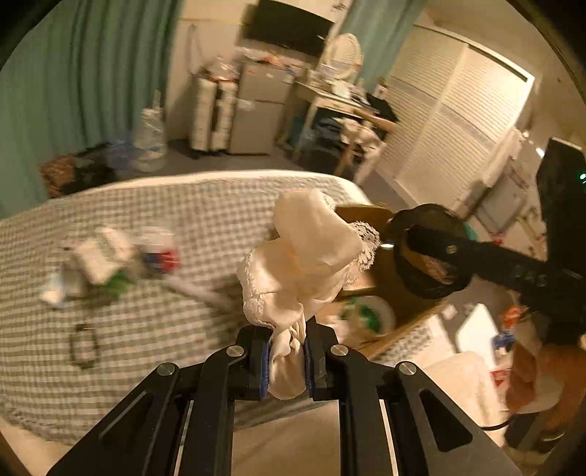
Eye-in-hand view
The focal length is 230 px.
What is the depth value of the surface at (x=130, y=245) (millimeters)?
275mm

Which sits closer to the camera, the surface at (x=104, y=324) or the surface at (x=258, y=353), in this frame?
The surface at (x=258, y=353)

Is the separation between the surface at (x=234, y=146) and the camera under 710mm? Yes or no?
No

